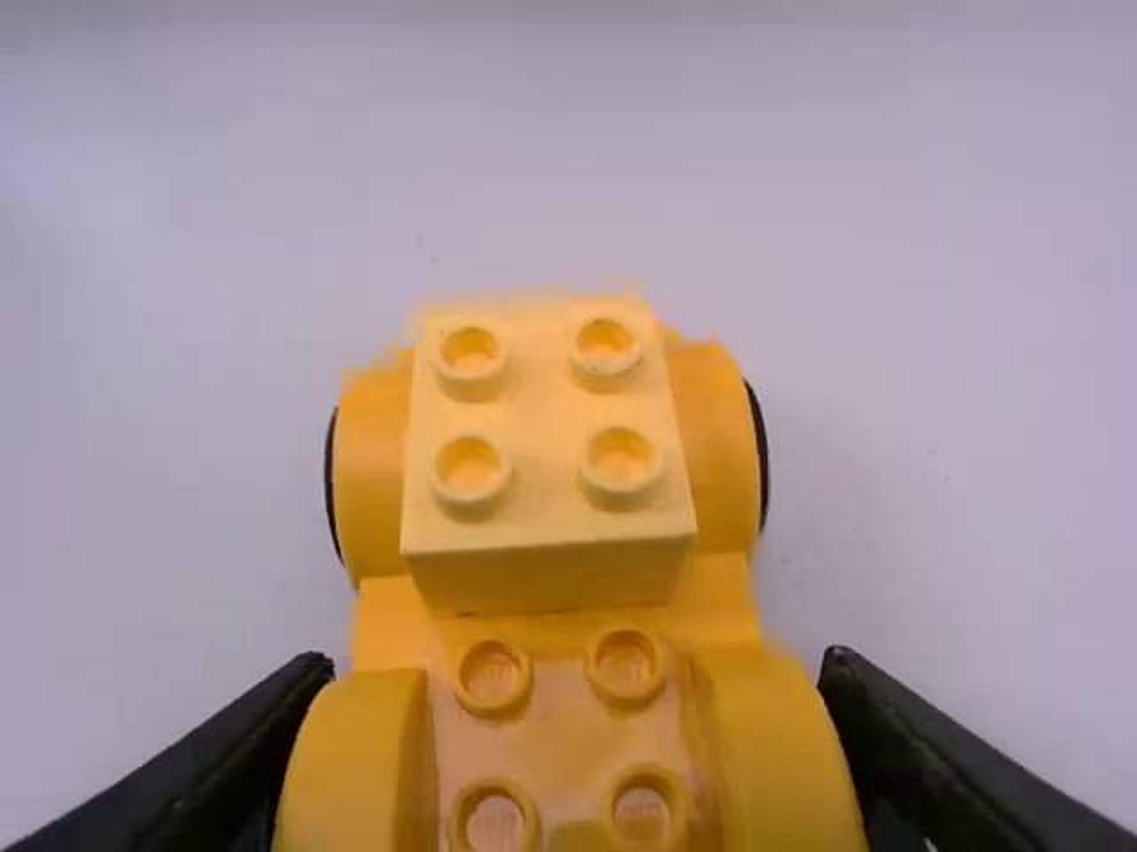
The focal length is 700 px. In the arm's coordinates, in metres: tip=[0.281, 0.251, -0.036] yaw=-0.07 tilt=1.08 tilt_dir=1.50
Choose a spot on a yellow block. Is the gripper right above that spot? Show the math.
Yellow block: at (546, 489)
Going straight down, the gripper lands at: (575, 689)
Gap right in the image ≈ -0.003 m
Gap up in the image ≈ 0.012 m
Image right, in the arm's axes = (cos(yaw), sin(yaw)) = (cos(-0.07), sin(-0.07)) = (0.998, -0.070)
Image up, in the arm's axes = (-sin(yaw), cos(yaw)) = (0.070, 0.998)
Move = gap right · image right + gap up · image up = -0.003 · (0.998, -0.070) + 0.012 · (0.070, 0.998) = (-0.002, 0.012) m
Goal = tip + move = (0.281, 0.251) + (-0.002, 0.012) = (0.279, 0.263) m
Distance to move = √((-0.002)² + 0.012²) = 0.012 m
Lined up (within 0.02 m)? 0.012 < 0.02, so yes
